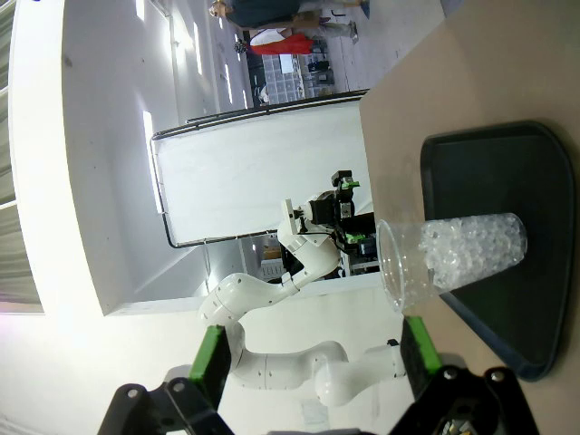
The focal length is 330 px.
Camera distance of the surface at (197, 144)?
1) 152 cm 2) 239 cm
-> 2) 239 cm
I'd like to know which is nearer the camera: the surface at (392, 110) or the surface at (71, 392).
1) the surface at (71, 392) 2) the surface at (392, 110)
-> 2) the surface at (392, 110)
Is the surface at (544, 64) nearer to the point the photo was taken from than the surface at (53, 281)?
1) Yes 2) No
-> 1) Yes
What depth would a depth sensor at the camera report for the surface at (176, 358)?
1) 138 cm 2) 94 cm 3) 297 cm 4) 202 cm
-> 4) 202 cm
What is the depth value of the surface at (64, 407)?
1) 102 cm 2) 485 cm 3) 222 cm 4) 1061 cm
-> 3) 222 cm
